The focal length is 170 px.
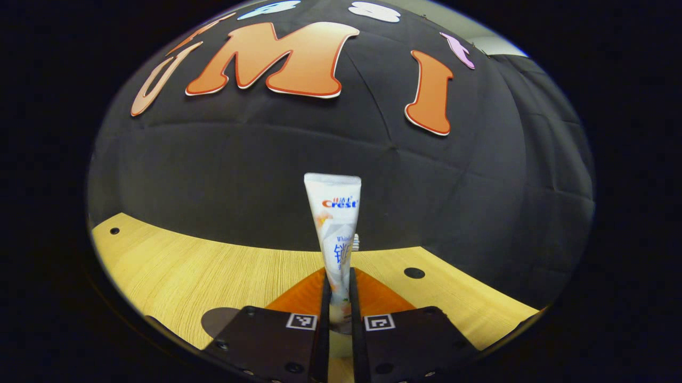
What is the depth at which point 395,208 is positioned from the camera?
43.1 cm

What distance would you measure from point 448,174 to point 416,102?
0.865ft

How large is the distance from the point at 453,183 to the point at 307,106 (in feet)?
1.62

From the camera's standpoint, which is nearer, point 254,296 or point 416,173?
point 254,296

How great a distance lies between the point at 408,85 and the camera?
33.2 cm

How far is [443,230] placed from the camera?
0.52m

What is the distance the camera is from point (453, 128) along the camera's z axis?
40.5cm

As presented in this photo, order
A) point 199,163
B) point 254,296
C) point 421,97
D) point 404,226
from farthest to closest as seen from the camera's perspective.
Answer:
point 404,226 > point 421,97 > point 199,163 > point 254,296

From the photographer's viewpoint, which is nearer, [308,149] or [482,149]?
[308,149]

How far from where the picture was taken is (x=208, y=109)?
240mm

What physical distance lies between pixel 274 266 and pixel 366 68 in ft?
1.83

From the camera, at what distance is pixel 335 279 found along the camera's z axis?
0.11 metres

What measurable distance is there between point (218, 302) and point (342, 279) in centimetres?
24.3

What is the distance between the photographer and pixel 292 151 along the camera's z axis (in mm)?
324

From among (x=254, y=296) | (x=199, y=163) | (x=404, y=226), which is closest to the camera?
(x=254, y=296)

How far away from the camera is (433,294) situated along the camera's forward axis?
0.26 meters

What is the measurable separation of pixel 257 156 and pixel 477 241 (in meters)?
0.86

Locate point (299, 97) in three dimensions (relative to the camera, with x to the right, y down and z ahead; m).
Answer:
(-0.081, -0.226, 0.287)

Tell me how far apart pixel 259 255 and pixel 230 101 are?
1.309 ft

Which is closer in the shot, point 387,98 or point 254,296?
point 254,296

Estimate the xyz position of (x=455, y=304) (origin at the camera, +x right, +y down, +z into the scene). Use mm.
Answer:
(234, 252, 214)

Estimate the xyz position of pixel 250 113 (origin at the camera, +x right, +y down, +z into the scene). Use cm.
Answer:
(-18.0, -18.9, 27.5)

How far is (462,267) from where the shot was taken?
549mm
